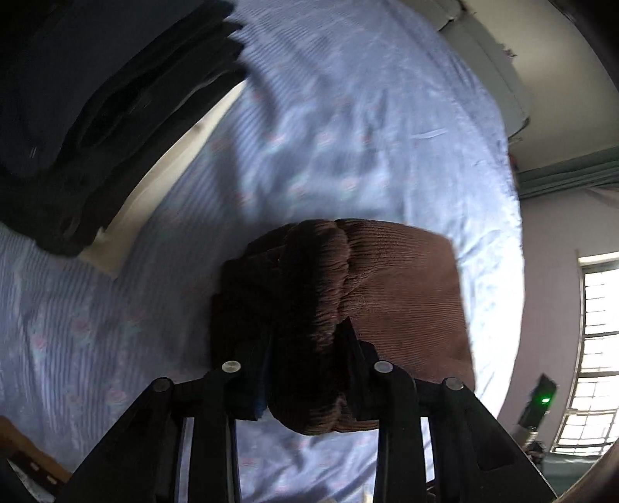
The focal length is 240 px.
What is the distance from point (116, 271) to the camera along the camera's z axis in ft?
0.484

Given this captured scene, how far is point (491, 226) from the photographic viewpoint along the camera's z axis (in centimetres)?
50.4

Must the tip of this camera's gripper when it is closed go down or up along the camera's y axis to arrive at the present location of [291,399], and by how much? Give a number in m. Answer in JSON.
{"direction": "down", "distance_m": 0.021}

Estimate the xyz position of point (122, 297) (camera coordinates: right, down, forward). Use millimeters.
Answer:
(-155, 29, 155)

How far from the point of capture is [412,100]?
37.8cm

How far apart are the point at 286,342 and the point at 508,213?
0.998 meters

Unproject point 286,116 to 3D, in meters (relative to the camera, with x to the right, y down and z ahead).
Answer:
(-0.022, -0.167, 0.234)

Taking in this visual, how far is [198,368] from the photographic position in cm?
17.9

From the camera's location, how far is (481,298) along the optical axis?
0.430 meters

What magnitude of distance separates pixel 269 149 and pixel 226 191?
66 mm

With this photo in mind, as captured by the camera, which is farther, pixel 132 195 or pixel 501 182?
pixel 501 182

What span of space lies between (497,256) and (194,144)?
2.404 ft

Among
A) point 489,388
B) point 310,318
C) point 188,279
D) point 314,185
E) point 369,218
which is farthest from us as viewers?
point 489,388

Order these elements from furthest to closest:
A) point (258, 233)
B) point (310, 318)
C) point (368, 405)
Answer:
point (258, 233) → point (310, 318) → point (368, 405)

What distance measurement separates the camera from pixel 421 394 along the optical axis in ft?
0.201

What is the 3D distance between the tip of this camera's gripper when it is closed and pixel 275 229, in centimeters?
10.6

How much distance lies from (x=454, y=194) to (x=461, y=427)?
0.472 m

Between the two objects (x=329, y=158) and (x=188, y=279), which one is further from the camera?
(x=329, y=158)

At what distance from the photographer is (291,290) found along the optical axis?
4.12 inches

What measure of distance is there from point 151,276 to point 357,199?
232 mm

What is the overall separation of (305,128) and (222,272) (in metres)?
0.186

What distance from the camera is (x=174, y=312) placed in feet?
0.575

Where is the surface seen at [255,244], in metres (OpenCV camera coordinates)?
(-0.044, -0.016, 0.203)

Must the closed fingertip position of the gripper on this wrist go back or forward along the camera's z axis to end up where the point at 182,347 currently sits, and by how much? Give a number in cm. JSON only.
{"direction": "forward", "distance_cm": 4.4}

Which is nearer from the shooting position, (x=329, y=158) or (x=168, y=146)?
(x=168, y=146)

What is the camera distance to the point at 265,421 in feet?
0.665

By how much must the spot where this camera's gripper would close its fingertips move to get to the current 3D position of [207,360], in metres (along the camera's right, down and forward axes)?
(-0.086, 0.050, 0.052)
